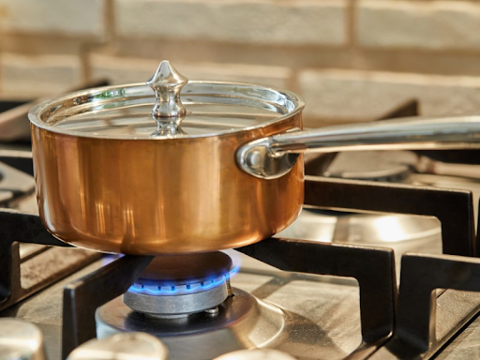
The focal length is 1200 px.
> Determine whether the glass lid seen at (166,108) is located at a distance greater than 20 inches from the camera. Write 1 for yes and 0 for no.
1
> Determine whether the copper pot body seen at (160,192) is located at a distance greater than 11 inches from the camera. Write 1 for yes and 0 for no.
1
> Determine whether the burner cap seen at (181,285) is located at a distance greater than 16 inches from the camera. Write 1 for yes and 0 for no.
1
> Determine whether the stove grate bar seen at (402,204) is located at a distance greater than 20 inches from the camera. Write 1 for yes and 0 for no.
1
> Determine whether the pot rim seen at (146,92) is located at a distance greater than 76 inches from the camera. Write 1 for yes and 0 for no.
0
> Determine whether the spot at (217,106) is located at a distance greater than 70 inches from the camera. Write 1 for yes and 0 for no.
0
